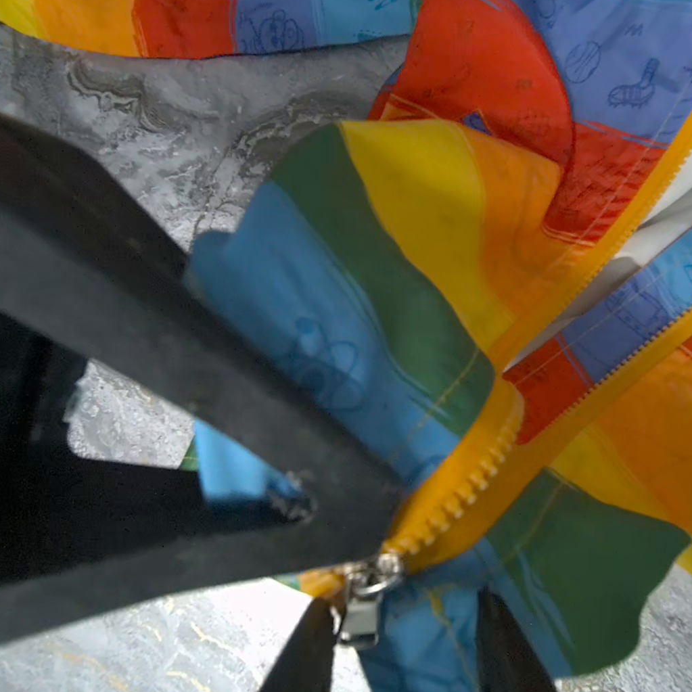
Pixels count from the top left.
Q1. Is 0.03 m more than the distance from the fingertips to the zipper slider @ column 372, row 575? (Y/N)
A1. Y

